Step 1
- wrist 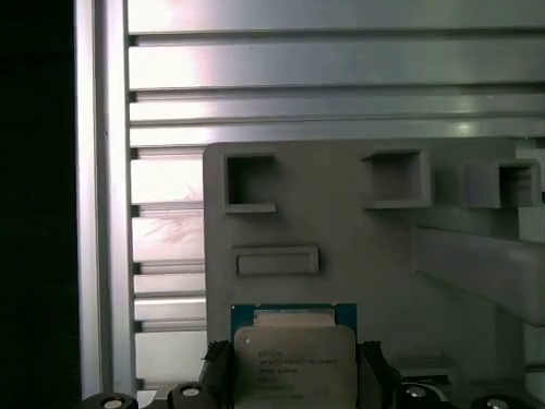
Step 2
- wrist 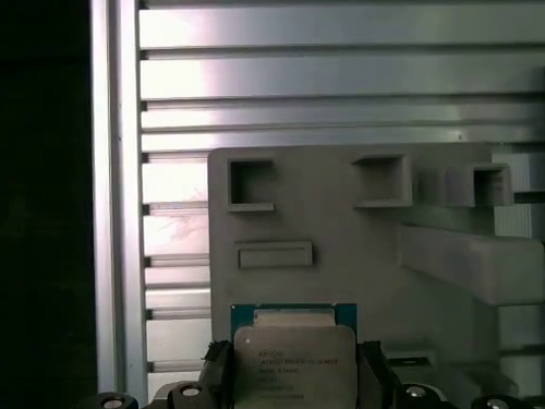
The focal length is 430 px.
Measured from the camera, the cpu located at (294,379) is 15.2 centimetres away.
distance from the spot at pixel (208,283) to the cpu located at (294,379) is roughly 18.8 centimetres
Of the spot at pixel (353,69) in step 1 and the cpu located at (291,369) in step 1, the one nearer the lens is the cpu located at (291,369) in step 1.
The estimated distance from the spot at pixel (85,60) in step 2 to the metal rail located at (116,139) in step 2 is 96.3 centimetres.
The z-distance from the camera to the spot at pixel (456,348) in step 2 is 33.3 centimetres.
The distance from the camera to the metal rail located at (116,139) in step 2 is 32.9 centimetres.
